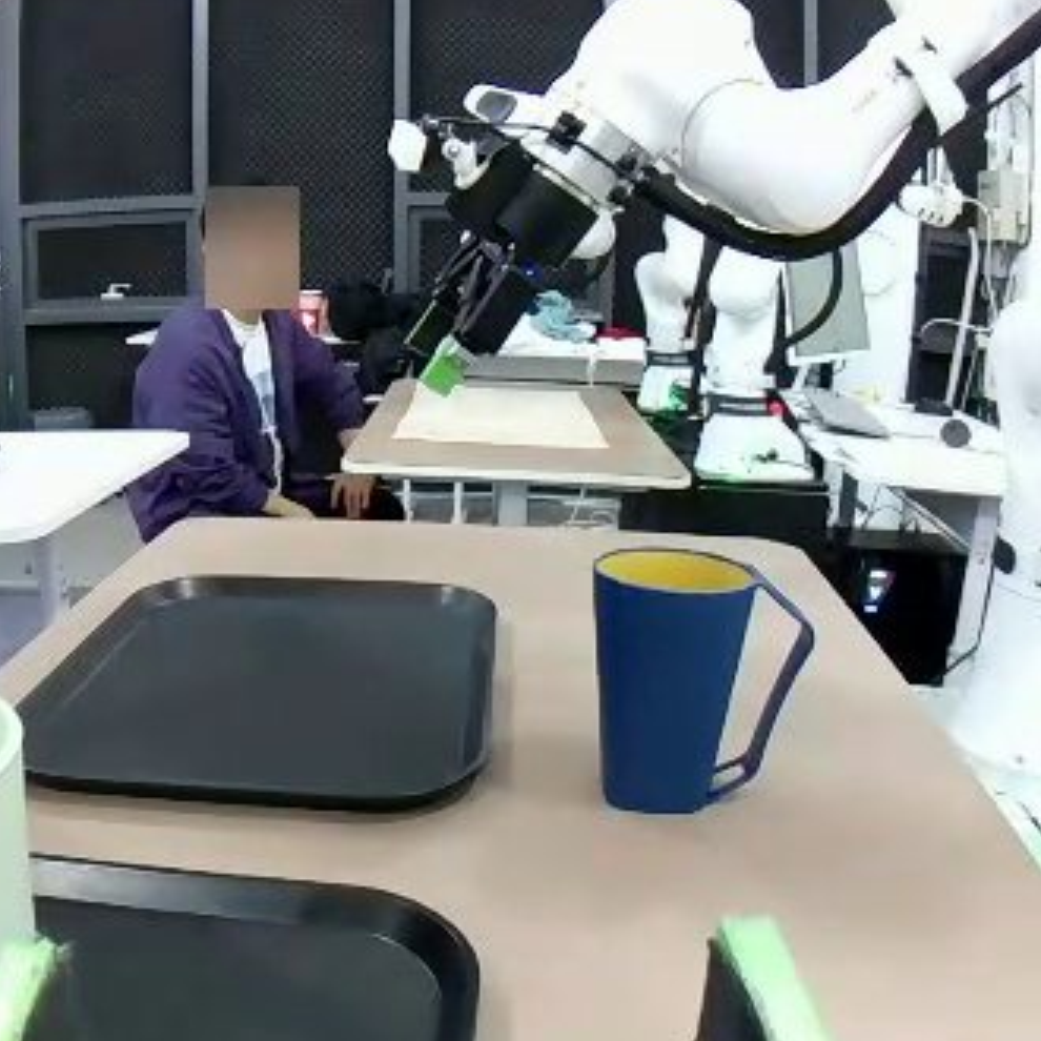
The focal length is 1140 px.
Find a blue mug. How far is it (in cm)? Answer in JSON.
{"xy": [676, 610], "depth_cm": 49.1}
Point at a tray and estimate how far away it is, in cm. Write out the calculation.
Location: (225, 689)
Edges: (46, 682), (491, 701)
Size in the image = √((491 − 46)² + (701 − 682)²) = 445 px
Real size ≈ 26.4 cm
Distance = focal length × real size / size in the image = 1140 × 26.4 / 445 = 67.6 cm
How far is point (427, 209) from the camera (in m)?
4.456
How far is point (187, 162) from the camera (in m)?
4.473
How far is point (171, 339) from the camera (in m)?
2.263
